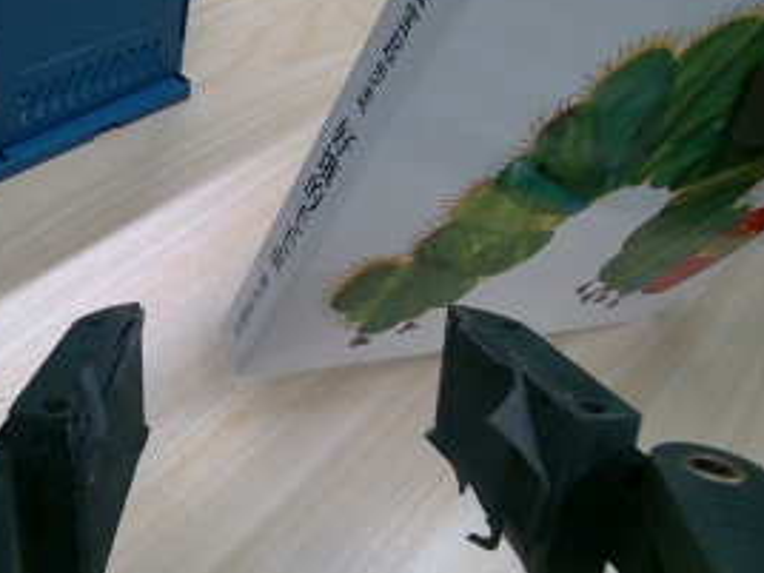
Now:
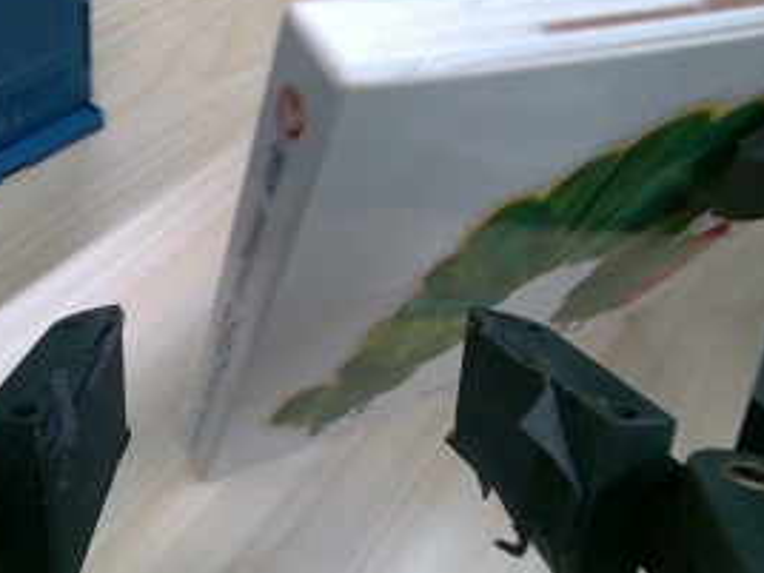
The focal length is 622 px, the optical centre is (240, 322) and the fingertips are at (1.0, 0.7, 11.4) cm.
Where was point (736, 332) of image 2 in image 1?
out of view
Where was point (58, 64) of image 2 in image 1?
[156, 32]
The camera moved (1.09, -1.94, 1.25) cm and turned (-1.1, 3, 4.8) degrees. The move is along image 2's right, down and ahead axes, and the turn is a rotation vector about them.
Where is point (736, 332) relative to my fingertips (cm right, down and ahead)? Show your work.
Match in image 1: out of view, so can't triangulate
Depth by eye ≈ 24.0 cm
Right of the camera ≈ 19.4 cm
Down from the camera ≈ 0.4 cm
Offset = (right, down, depth) - fingertips = (19.4, 0.4, 24.0) - (1.0, 0.7, 11.4) = (18.4, -0.3, 12.6) cm
Between the fingers? no
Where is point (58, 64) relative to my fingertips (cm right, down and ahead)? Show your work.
Match in image 1: (156, 32)
Lens distortion: small
With the camera's turn undone = (156, 32) rotated by (1.1, -3, -4.8) degrees = (97, 24)
Disparity in y = 24 - 64 = -40 px
Pixels from centre = 24 - 322 = -298 px
Depth = (focal length * move down - pixels from centre * move ahead) / disparity = (622 * (-1.94) - (-298) * 1.25) / (-40) = (-1206.68 - (-372.5)) / (-40) = -834.18 / (-40) = 20.9 cm
Right of the camera = (x - centre x) * depth / focal length = (58 - 240) * 20.9 / 622 = -6.1 cm
Down from the camera = (y - centre y) * depth / focal length = (64 - 322) * 20.9 / 622 = -8.7 cm
Offset = (right, down, depth) - fingertips = (-6.1, -8.7, 20.9) - (1.0, 0.7, 11.4) = (-7.1, -9.4, 9.5) cm
Between the fingers? no
